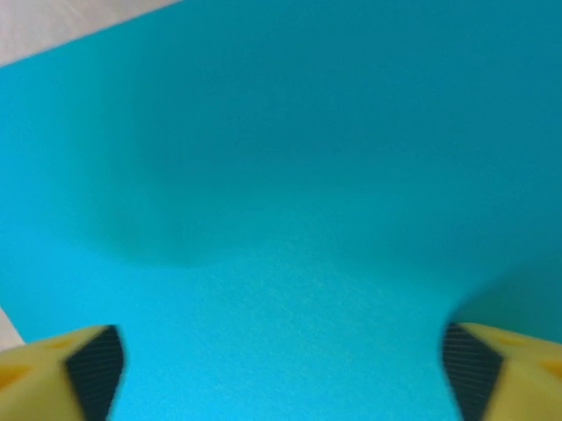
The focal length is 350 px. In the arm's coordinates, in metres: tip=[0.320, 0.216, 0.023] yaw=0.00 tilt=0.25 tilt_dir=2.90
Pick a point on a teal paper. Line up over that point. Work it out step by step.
Teal paper: pixel (290, 175)
Where the gripper would land: (292, 312)
Offset right in the picture ≈ 0.000 m
Offset up in the picture ≈ 0.043 m
Picture right, in the arm's axes = (cos(yaw), sin(yaw)) = (cos(0.00), sin(0.00)) = (1.000, 0.000)
Picture up, in the arm's axes = (-sin(yaw), cos(yaw)) = (0.000, 1.000)
Move = offset right · picture right + offset up · picture up = 0.000 · (1.000, 0.000) + 0.043 · (0.000, 1.000) = (0.000, 0.043) m
Target = tip + move = (0.320, 0.216) + (0.000, 0.043) = (0.320, 0.259) m
Length of the move = √(0.000² + 0.043²) = 0.043 m
Already lined up (within 0.02 m)? 0.043 ≥ 0.02, so no
